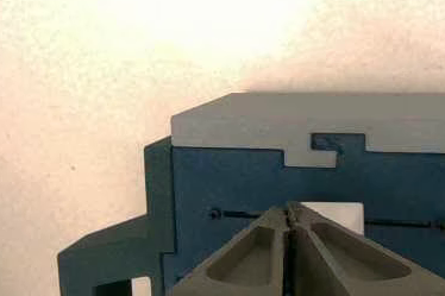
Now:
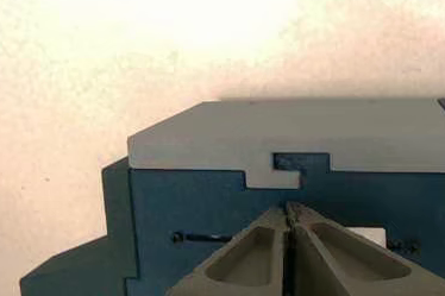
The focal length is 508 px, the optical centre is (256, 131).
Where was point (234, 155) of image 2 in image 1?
[274, 134]
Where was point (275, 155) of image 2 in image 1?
[313, 135]
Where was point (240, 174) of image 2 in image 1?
[279, 153]
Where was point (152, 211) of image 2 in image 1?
[192, 187]
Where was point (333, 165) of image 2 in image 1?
[369, 146]
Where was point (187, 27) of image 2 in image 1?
[217, 22]
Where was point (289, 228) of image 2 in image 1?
on the gripper
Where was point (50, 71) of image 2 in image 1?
[81, 62]
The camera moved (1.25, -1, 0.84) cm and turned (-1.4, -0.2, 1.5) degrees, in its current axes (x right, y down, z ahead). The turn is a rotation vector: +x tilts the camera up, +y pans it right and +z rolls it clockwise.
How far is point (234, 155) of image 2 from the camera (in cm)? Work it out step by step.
In image 1: (274, 134)
Lens distortion: small
Without the rotation = (274, 134) rotated by (1.4, 0.2, -1.5) degrees = (276, 121)
Parallax in x = 276 − 234 = 42 px
Pixels from centre = 276 − 256 = 20 px
Depth = (focal length × move right − pixels from centre × move ahead) ÷ parallax = (508 × 1.25 − 20 × 0.84) ÷ 42 = (635 − 16.8) ÷ 42 = 618.2 ÷ 42 = 14.7 cm
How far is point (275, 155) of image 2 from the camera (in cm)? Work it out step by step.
In image 1: (313, 135)
Lens distortion: small
Without the rotation = (313, 135) rotated by (1.4, 0.2, -1.5) degrees = (315, 121)
Parallax in x = 315 − 275 = 40 px
Pixels from centre = 315 − 256 = 59 px
Depth = (focal length × move right − pixels from centre × move ahead) ÷ parallax = (508 × 1.25 − 59 × 0.84) ÷ 40 = (635 − 49.56) ÷ 40 = 585.44 ÷ 40 = 14.6 cm
